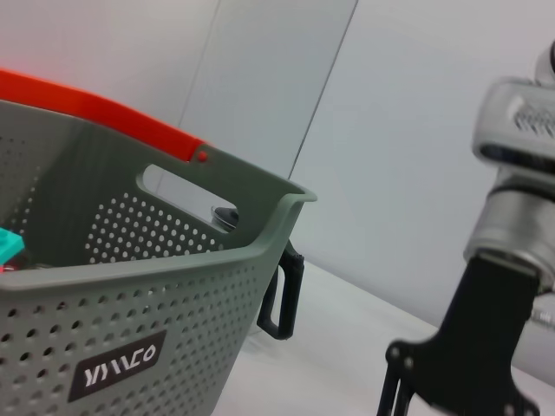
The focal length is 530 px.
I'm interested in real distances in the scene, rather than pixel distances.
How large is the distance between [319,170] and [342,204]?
0.075m

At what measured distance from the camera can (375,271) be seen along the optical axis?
0.923 m

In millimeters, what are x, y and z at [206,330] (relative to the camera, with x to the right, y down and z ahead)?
(-39, 72, 320)

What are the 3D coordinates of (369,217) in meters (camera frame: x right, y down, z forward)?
(0.170, 0.012, 0.919)

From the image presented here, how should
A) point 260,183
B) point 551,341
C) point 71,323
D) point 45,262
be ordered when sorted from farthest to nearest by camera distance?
point 551,341 → point 45,262 → point 260,183 → point 71,323

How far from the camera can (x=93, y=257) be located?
490 mm

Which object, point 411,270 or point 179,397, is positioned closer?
point 179,397

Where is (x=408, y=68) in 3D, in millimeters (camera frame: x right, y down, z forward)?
(222, -235, 870)

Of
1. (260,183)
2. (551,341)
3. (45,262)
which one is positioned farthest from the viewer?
(551,341)

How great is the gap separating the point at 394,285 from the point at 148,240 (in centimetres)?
55.6

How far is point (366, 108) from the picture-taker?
2.957 ft

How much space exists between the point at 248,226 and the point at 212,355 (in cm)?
11.6

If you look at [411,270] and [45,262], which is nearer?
[45,262]

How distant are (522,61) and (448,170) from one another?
0.637 feet

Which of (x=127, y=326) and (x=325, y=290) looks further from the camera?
(x=325, y=290)

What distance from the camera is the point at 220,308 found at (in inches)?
12.75

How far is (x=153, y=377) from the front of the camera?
28.4 centimetres

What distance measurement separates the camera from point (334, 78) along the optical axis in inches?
36.05

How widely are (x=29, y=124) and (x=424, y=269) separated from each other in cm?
66.7

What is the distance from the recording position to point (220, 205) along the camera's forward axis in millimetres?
801

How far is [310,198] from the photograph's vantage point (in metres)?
0.362

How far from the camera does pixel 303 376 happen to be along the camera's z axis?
53.3cm

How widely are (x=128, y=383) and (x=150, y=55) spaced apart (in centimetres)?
37.9
